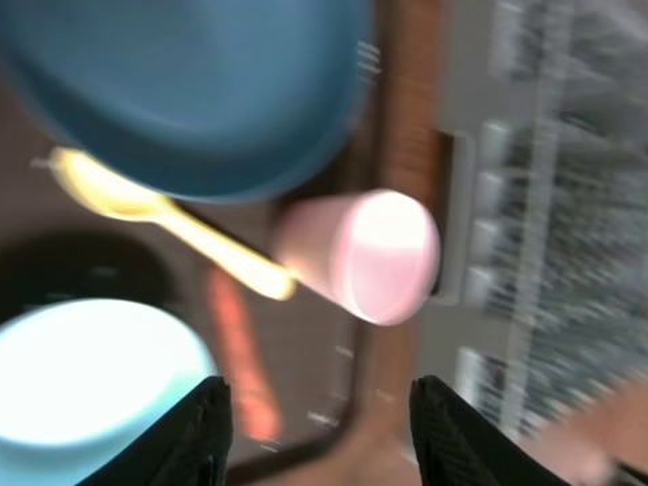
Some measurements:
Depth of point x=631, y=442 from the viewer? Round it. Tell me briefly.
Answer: Point x=631, y=442 sits about 83 centimeters away.
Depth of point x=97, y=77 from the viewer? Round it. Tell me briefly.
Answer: Point x=97, y=77 sits about 23 centimeters away.
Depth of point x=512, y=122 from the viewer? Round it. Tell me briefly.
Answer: Point x=512, y=122 sits about 35 centimeters away.
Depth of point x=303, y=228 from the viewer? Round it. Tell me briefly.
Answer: Point x=303, y=228 sits about 28 centimeters away.
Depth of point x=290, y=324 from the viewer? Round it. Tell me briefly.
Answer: Point x=290, y=324 sits about 32 centimeters away.
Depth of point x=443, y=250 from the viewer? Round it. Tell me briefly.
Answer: Point x=443, y=250 sits about 39 centimeters away.
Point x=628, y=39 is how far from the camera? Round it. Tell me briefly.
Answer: Depth: 51 centimeters.
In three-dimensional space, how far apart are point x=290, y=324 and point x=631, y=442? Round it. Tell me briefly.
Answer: They're about 85 centimeters apart.
